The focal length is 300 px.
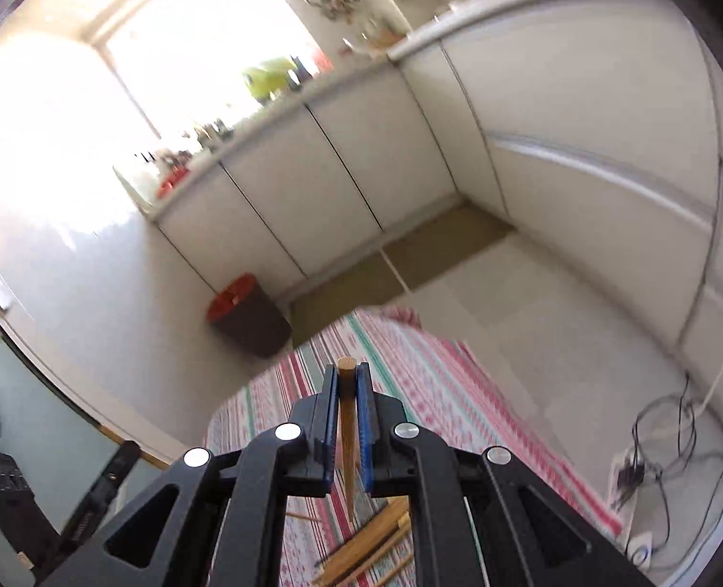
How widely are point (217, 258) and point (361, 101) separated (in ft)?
2.954

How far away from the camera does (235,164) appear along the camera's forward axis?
1.009 m

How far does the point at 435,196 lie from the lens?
127.6 centimetres

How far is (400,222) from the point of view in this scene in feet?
4.309

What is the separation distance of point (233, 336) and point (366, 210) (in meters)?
0.766

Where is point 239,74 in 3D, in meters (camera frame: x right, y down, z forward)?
(-0.567, -1.059, 1.038)

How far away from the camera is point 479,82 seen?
596mm

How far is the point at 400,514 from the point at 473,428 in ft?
0.513

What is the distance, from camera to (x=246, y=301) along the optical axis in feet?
3.432

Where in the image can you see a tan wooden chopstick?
(347,427)

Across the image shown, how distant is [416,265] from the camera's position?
116.6 centimetres

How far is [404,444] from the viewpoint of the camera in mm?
73

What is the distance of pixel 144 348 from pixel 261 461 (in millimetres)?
894

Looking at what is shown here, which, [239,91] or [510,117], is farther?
[239,91]

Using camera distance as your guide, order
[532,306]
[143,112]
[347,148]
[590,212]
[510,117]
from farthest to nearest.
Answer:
1. [143,112]
2. [347,148]
3. [532,306]
4. [510,117]
5. [590,212]

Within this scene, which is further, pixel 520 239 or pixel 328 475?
pixel 520 239

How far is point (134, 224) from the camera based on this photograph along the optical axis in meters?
0.889

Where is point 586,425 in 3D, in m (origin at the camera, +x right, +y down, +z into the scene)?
(0.492, 0.277, 0.453)
